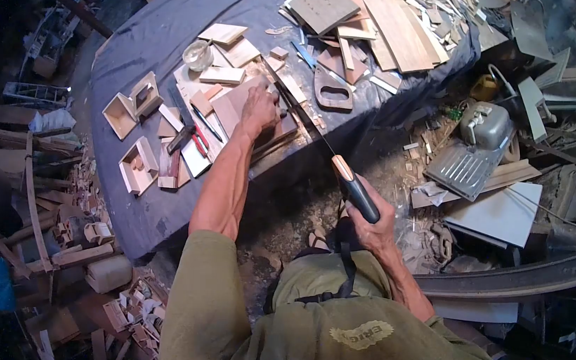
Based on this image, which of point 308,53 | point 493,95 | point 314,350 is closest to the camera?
point 314,350

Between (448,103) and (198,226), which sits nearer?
(198,226)

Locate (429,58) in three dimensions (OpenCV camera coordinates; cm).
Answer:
(45.1, -40.2, 50.8)

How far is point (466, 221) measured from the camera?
0.98m

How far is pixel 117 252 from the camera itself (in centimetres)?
136.7

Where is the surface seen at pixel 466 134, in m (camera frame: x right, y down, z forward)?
(1.158, -0.309, 1.026)

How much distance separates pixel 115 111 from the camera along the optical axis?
0.61m

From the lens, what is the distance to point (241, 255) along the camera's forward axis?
1.33 meters

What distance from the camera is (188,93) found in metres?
0.55

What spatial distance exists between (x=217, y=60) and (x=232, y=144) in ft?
1.26

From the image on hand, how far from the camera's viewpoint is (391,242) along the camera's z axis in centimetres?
32.7

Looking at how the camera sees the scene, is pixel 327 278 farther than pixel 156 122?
No

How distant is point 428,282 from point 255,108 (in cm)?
138.3

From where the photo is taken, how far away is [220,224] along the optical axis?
0.28m

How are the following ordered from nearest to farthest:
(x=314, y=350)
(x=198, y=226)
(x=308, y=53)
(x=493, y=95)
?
(x=314, y=350)
(x=198, y=226)
(x=308, y=53)
(x=493, y=95)

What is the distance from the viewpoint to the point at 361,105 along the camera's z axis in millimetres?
542

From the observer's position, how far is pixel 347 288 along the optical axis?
37.3 cm

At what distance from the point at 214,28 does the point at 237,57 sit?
20.9 cm

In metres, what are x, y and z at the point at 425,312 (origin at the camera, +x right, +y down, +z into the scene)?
(0.245, 0.241, 0.275)

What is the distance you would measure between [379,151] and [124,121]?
1374 millimetres

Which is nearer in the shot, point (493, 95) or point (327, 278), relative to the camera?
point (327, 278)

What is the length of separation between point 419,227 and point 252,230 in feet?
3.63

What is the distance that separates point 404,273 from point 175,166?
1.934 feet
